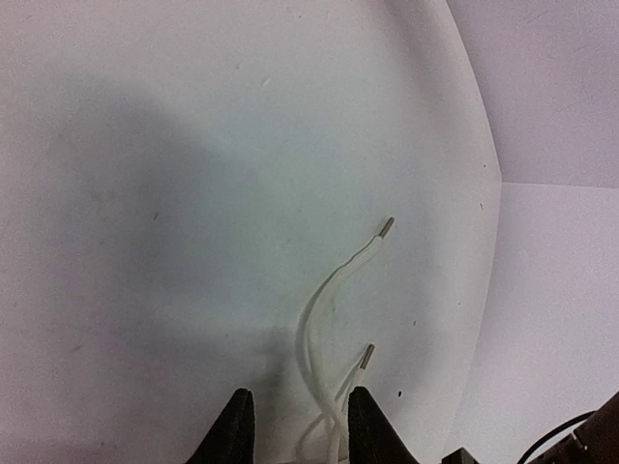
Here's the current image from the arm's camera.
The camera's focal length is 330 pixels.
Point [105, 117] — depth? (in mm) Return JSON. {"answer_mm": 72}
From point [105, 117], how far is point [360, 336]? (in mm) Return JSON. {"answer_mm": 160}
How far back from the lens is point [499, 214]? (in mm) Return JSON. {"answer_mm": 615}
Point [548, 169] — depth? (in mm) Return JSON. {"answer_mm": 525}
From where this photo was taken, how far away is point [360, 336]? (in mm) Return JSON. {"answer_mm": 178}
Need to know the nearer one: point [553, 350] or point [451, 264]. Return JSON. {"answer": "point [451, 264]"}
